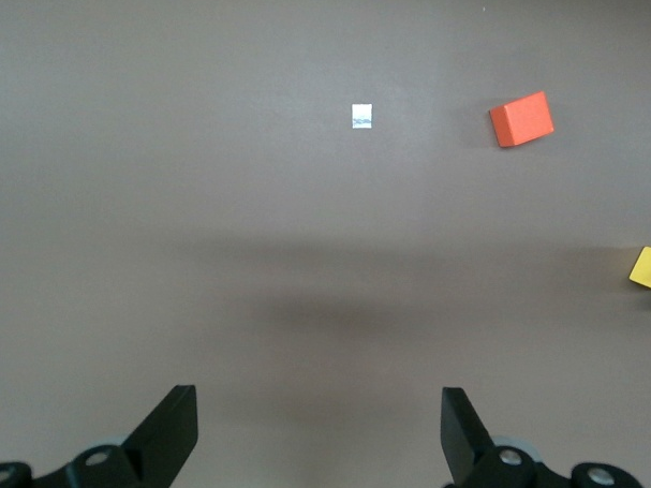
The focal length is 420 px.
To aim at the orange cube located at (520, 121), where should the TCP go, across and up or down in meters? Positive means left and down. [-0.212, -0.171]
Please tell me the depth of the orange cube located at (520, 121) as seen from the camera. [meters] 0.481
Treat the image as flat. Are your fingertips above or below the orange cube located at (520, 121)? below
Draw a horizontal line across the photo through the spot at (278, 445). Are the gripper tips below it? no
